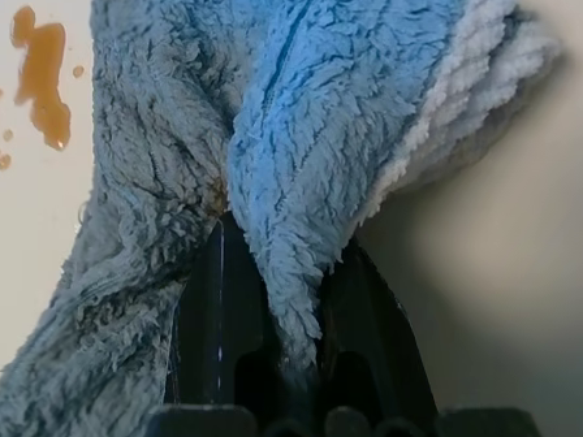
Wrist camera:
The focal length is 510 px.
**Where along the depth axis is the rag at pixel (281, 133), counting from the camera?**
9.5 cm

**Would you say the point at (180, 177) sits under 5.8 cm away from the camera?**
No

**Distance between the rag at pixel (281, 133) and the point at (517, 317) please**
6.6 cm

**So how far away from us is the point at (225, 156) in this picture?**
10.9 cm

